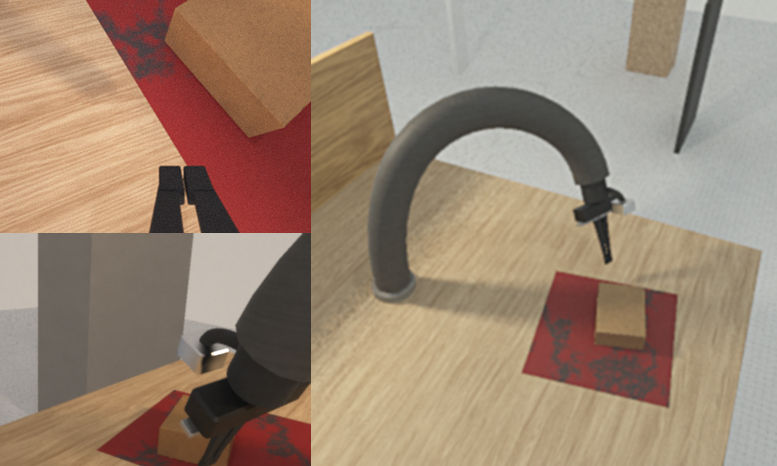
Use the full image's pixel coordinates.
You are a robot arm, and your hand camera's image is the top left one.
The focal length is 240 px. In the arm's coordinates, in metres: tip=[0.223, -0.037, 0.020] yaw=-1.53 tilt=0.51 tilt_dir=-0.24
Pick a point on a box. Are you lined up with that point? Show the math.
Box: pixel (273, 34)
Going straight down, the gripper lands at: (166, 173)
Offset right in the image ≈ 0.060 m
Offset up in the image ≈ 0.080 m
Image right, in the arm's axes = (cos(yaw), sin(yaw)) = (cos(-1.53), sin(-1.53)) = (0.041, -0.999)
Image up, in the arm's axes = (-sin(yaw), cos(yaw)) = (0.999, 0.041)
Move = offset right · image right + offset up · image up = 0.060 · (0.041, -0.999) + 0.080 · (0.999, 0.041) = (0.082, -0.057) m
New position = tip + move = (0.223, -0.037) + (0.082, -0.057) = (0.305, -0.094) m
Distance to move = √(0.082² + (-0.057)²) = 0.100 m
Lined up (within 0.02 m)? 0.100 ≥ 0.02, so no
